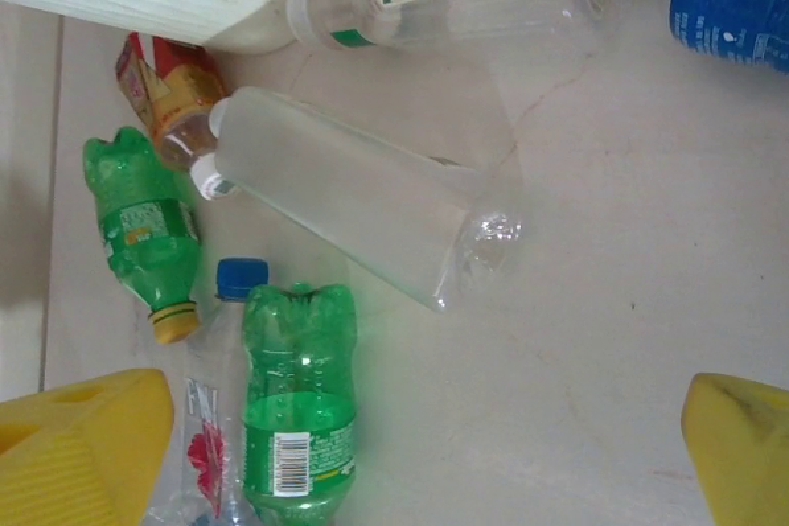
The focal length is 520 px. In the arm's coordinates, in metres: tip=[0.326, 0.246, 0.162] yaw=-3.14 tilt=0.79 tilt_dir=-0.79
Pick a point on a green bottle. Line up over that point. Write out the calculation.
Green bottle: at (298, 411)
Spot straight below the gripper: (631, 312)
Gap right in the image ≈ -0.147 m
Gap up in the image ≈ -0.056 m
Image right, in the arm's axes = (cos(yaw), sin(yaw)) = (cos(-3.14), sin(-3.14)) = (-1.000, -0.002)
Image up, in the arm's axes = (-sin(yaw), cos(yaw)) = (0.002, -1.000)
Move = gap right * image right + gap up * image up = -0.147 * (-1.000, -0.002) + (-0.056) * (0.002, -1.000) = (0.147, 0.056) m
Goal = tip + move = (0.326, 0.246) + (0.147, 0.056) = (0.473, 0.302) m
Length of the move = sqrt(0.147^2 + 0.056^2) = 0.157 m
Already lined up (within 0.02 m)? 0.157 >= 0.02, so no
